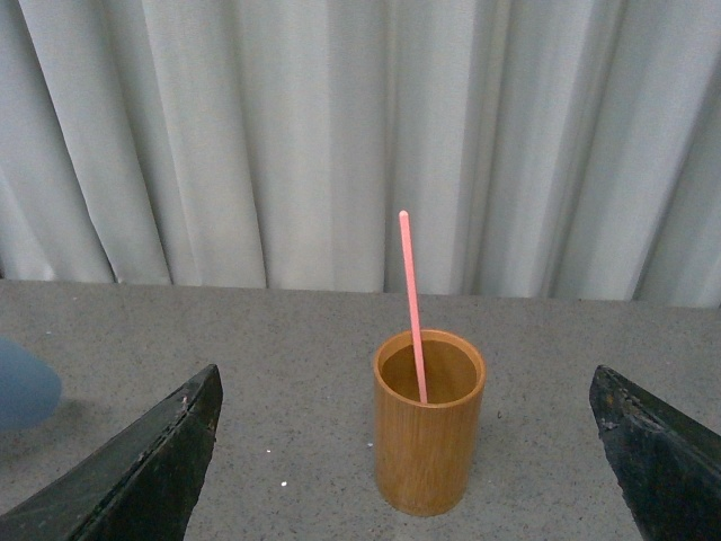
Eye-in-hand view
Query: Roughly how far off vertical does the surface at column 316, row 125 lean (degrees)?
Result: 0
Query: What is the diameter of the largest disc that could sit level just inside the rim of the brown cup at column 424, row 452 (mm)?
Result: 74
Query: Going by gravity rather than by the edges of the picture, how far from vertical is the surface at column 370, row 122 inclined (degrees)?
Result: 0
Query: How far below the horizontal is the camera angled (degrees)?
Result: 31
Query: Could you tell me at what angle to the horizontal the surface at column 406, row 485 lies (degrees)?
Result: 88
